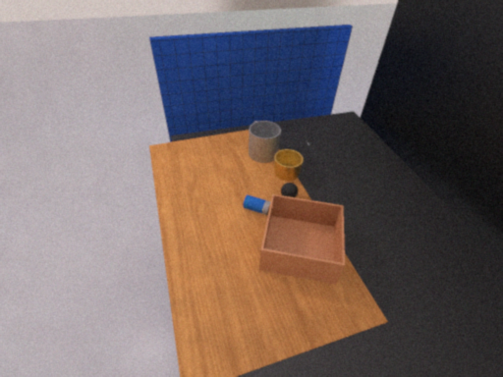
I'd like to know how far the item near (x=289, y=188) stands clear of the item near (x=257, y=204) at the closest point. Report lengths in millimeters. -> 39
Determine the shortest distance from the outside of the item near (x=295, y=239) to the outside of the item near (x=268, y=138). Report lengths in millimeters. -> 191
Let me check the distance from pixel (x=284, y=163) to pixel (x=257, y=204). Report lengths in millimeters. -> 193
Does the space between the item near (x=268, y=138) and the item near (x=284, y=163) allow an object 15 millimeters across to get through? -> yes
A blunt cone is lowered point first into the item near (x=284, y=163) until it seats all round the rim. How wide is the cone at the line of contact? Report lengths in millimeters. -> 68
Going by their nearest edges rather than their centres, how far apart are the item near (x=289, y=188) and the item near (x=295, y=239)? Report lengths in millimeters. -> 48
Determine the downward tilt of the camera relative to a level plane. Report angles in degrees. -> 45
